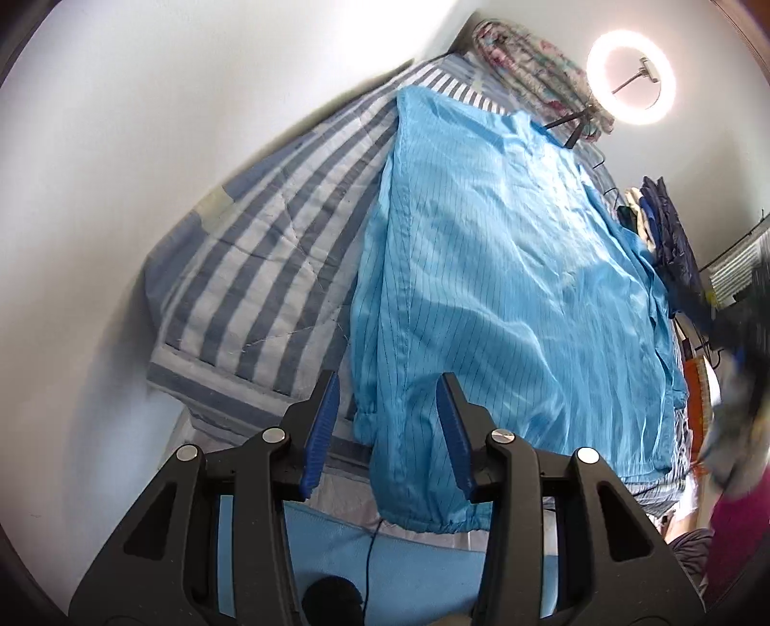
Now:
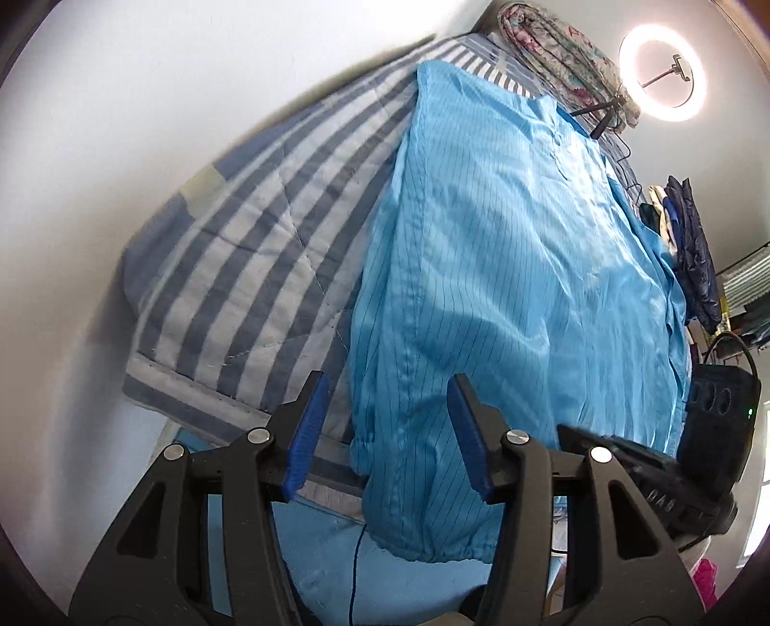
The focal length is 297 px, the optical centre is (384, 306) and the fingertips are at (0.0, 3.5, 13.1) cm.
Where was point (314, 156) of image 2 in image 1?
[310, 178]
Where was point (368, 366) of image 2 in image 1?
[366, 349]
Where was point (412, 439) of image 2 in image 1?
[409, 412]
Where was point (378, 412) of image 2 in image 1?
[379, 386]
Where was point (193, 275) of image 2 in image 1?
[213, 277]
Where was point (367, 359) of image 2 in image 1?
[365, 343]
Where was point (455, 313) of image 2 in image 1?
[441, 304]
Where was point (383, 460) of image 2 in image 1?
[386, 429]
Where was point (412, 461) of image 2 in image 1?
[410, 433]
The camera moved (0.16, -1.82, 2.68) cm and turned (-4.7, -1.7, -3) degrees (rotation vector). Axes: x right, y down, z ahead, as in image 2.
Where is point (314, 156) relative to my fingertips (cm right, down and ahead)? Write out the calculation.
Same point in image 1: (310, 178)
Lens distortion: too large to triangulate
Estimated depth ≈ 17.6 cm
Right of the camera ≈ -4.6 cm
Down from the camera ≈ -10.0 cm
Offset = (right, down, depth) - fingertips = (-4.6, -10.0, 17.6) - (0.0, 3.5, 13.1) = (-4.6, -13.5, 4.5) cm
If I closed now, would that point be between the fingertips? no
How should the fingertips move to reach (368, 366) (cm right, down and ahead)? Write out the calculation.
Same point in image 1: (366, 349)
Lens distortion: small
Without the rotation = (366, 349) rotated by (4.7, 1.7, 3) degrees = (373, 324)
Disparity in y = 324 - 366 = -42 px
Pixels from centre = 324 - 306 = 18 px
Depth = (focal length * move down - pixels from centre * move ahead) / disparity = (297 * (-1.82) - 18 * 2.68) / (-42) = (-540.54 - 48.24) / (-42) = -588.78 / (-42) = 14.0 cm
Right of the camera = (x - centre x) * depth / focal length = (368 - 384) * 14.0 / 297 = -0.8 cm
Down from the camera = (y - centre y) * depth / focal length = (366 - 306) * 14.0 / 297 = 2.8 cm
Offset = (right, down, depth) - fingertips = (-0.8, 2.8, 14.0) - (0.0, 3.5, 13.1) = (-0.8, -0.7, 0.9) cm
If I closed now, would that point be between the fingertips? maybe
